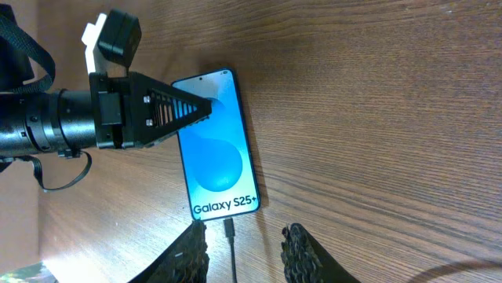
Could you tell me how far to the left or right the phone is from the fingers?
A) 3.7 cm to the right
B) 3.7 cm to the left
B

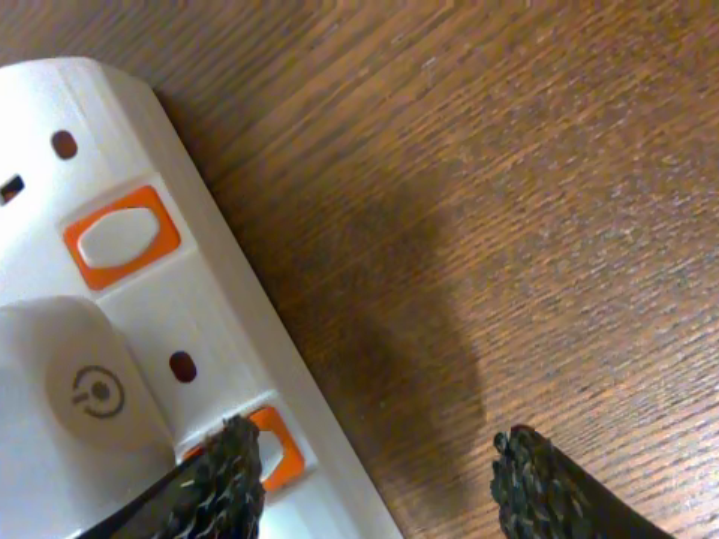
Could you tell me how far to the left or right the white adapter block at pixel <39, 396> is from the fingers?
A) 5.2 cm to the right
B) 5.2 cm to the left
B

